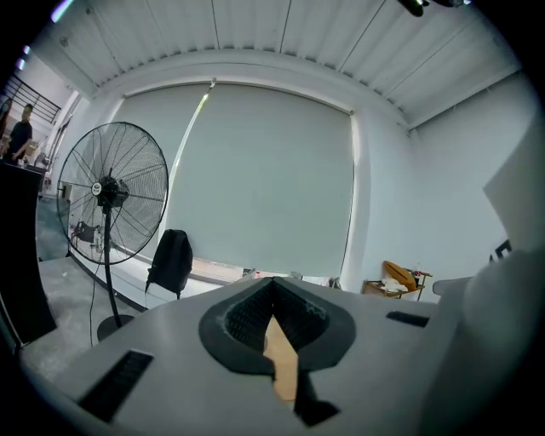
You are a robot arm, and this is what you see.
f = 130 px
What's the depth of the spot at pixel (305, 102) in this frame? No need to be exact. Reply in plain English. Answer: The camera is 1167 mm from the spot at pixel (305, 102).
What's the depth of the spot at pixel (283, 234) in this frame? No need to be exact. Reply in plain English. Answer: The camera is 1061 mm from the spot at pixel (283, 234).
What's the depth of the spot at pixel (190, 119) in this frame? No need to be exact. Reply in plain English. Answer: The camera is 1010 mm from the spot at pixel (190, 119).
